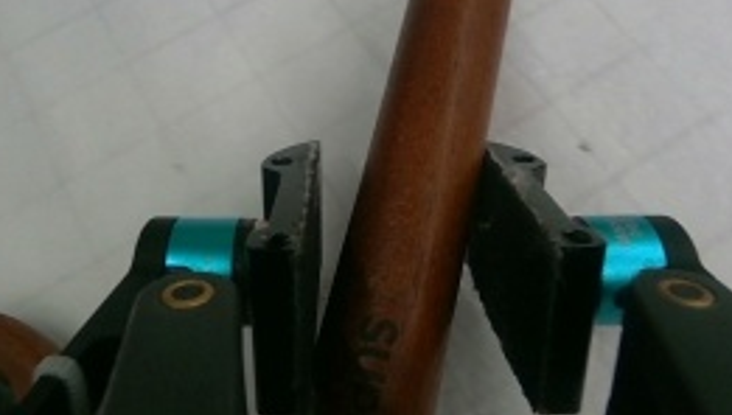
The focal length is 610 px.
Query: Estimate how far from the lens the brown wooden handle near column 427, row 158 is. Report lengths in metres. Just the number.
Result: 0.081
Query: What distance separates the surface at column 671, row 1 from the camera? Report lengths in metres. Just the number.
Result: 0.133
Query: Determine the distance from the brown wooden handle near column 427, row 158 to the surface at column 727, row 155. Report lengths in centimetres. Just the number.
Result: 7.4
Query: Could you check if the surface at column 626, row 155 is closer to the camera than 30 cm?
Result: yes
